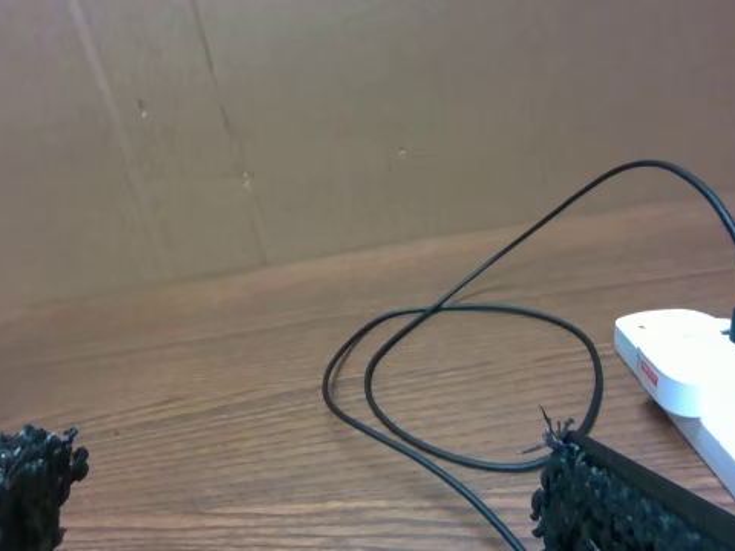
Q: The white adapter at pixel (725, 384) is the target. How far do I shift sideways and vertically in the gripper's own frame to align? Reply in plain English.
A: To center the white adapter at pixel (725, 384) on the tool axis, the gripper moves 21.3 cm right and 8.7 cm down.
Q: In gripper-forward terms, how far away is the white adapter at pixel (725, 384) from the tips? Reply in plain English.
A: For the fingertips to be even with the white adapter at pixel (725, 384), the arm must advance 13.7 cm.
